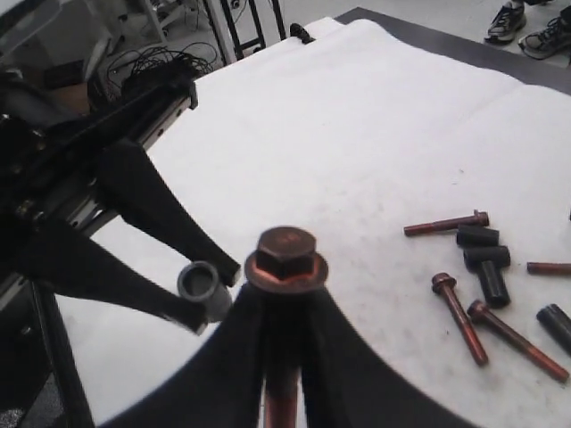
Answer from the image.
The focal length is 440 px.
(1) Is it untrue that the rusty hex-head bolt at (284, 265) is not right of the copper bolt at (442, 283)?
Solution: no
(2) If a visual-servo error is the rusty hex-head bolt at (284, 265)'s pixel position minus the copper bolt at (442, 283)'s, does the x part of that error point left or right?
Solution: left
